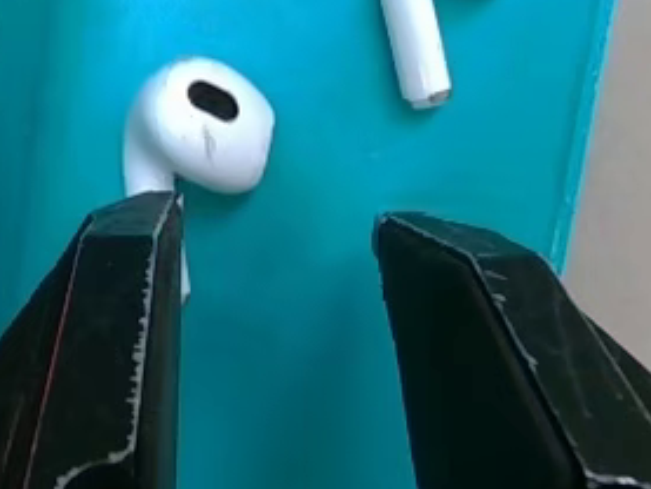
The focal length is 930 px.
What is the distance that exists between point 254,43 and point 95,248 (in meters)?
0.048

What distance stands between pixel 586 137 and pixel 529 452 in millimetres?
64

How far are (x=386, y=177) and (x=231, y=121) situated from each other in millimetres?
23

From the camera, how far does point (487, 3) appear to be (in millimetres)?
120

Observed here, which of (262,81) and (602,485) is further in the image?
(262,81)

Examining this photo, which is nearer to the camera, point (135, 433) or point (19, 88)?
point (135, 433)

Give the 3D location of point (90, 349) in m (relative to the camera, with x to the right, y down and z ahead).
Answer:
(-0.017, 0.008, 0.066)

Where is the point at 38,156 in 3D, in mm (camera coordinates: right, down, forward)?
(-36, -11, 114)

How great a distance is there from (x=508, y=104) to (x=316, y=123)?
2.5 cm

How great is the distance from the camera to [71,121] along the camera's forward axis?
117mm

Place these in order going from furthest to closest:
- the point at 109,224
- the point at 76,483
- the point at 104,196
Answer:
the point at 104,196 > the point at 109,224 > the point at 76,483

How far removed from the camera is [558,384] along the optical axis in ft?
0.230

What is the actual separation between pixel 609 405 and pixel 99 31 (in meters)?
0.078

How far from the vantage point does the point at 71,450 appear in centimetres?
6.0

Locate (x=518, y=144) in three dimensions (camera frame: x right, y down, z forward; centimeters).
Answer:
(2.5, -1.3, 12.3)

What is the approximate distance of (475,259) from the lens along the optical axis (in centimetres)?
8.0

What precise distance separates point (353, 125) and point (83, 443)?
7.0 centimetres

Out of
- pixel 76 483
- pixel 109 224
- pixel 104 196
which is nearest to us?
pixel 76 483

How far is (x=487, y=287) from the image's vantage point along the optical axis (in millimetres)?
78

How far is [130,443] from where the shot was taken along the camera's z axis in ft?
0.197

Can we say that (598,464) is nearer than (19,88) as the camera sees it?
Yes

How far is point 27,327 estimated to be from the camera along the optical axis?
7.1 centimetres

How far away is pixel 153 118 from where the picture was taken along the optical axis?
4.33 inches
